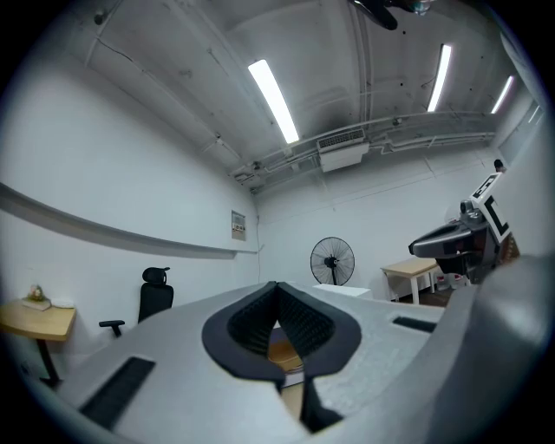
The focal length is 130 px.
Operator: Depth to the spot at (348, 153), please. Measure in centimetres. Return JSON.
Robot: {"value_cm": 231}
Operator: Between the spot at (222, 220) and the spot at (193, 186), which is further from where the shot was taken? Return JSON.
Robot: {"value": "spot at (222, 220)"}
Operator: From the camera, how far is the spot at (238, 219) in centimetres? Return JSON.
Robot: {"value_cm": 268}
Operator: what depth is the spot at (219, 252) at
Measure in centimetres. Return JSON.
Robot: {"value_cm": 211}
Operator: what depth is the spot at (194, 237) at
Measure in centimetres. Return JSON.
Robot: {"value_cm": 161}
